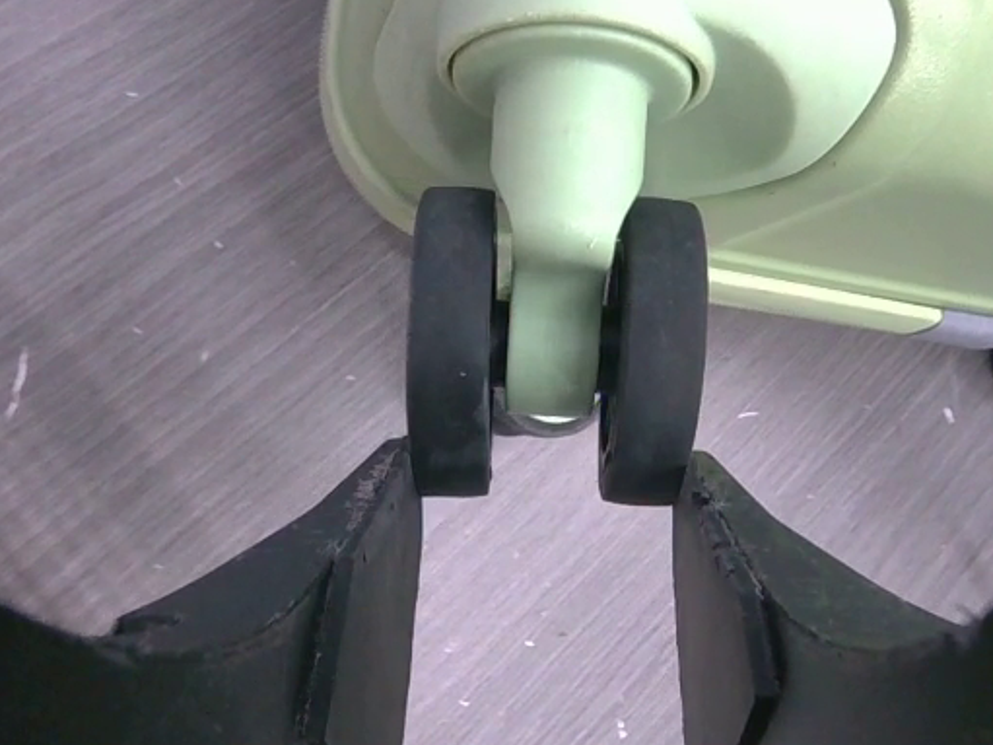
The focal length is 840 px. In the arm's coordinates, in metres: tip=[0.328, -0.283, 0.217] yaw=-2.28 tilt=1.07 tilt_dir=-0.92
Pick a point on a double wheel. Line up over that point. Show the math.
Double wheel: pixel (655, 310)
Spot straight below the gripper: (541, 460)
Gap right in the image: about 0.007 m
Gap up in the image: about 0.021 m
Image right, in the arm's axes = (cos(yaw), sin(yaw)) = (cos(-2.28), sin(-2.28)) = (-0.651, -0.759)
Image up, in the arm's axes = (-sin(yaw), cos(yaw)) = (0.759, -0.651)
Move = gap right * image right + gap up * image up = 0.007 * (-0.651, -0.759) + 0.021 * (0.759, -0.651) = (0.011, -0.019) m
Goal = tip + move = (0.328, -0.283) + (0.011, -0.019) = (0.339, -0.302) m
Distance to move = sqrt(0.011^2 + (-0.019)^2) = 0.022 m
Lined up to begin with (within 0.02 m)? 0.022 >= 0.02, so no
